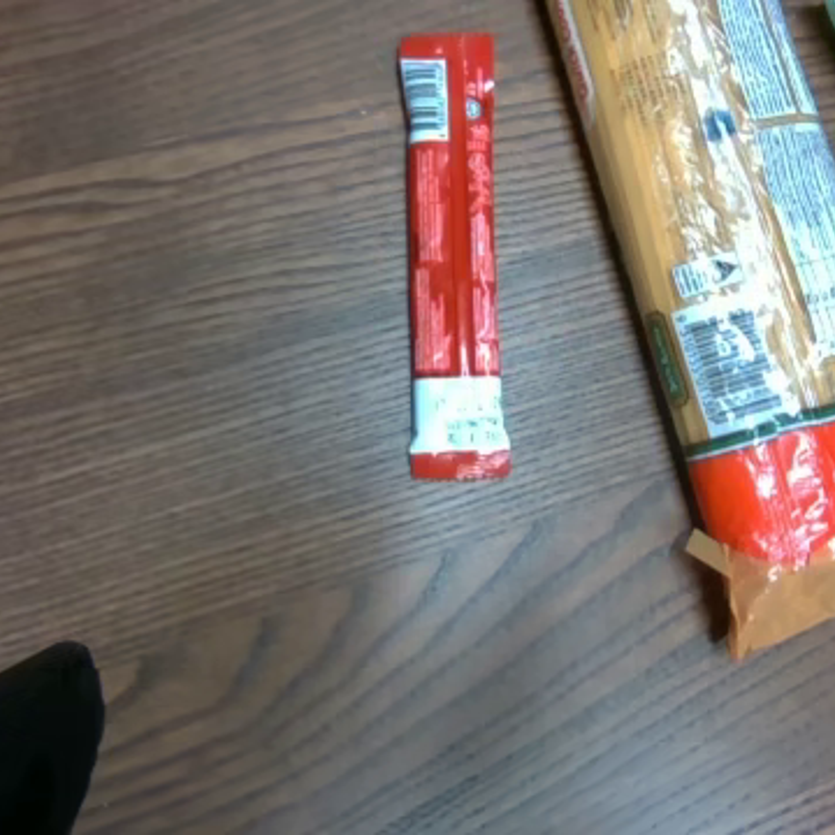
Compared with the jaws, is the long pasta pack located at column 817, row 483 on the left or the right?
right
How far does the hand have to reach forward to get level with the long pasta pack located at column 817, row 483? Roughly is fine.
14 cm
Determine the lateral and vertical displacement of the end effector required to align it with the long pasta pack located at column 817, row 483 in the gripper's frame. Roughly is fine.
right by 11 cm / down by 5 cm
